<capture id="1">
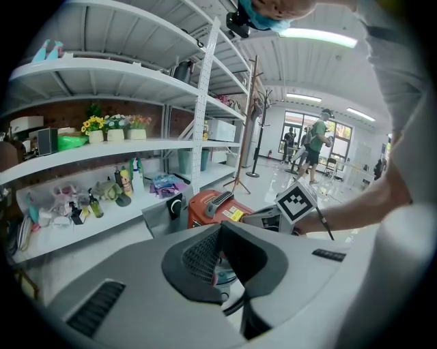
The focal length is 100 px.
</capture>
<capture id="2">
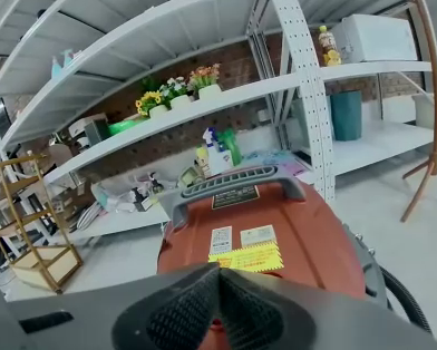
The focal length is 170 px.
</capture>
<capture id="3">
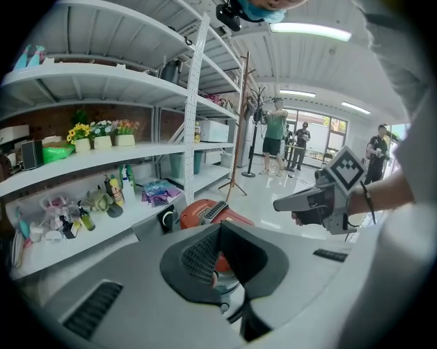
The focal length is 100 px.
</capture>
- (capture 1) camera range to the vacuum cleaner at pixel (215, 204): 12 in
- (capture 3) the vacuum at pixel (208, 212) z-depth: 12 in
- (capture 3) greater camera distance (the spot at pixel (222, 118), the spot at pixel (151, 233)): the spot at pixel (222, 118)
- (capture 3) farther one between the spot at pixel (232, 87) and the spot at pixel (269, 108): the spot at pixel (269, 108)
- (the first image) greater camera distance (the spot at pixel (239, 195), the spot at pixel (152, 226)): the spot at pixel (239, 195)
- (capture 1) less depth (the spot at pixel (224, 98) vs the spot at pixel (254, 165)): the spot at pixel (224, 98)
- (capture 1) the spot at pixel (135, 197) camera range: 25 in
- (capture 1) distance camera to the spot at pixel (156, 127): 42 in
